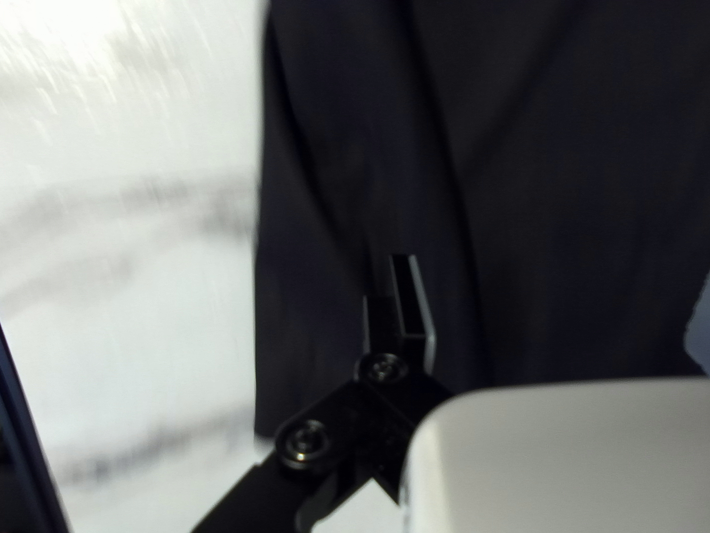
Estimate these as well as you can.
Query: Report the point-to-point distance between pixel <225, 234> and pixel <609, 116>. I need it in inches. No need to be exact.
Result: 7
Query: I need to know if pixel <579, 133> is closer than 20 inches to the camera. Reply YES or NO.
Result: YES
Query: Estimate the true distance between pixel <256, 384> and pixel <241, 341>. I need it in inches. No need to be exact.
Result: 1
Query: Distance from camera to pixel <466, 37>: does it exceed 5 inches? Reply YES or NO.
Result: YES
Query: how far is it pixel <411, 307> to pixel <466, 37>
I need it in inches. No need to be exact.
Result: 6
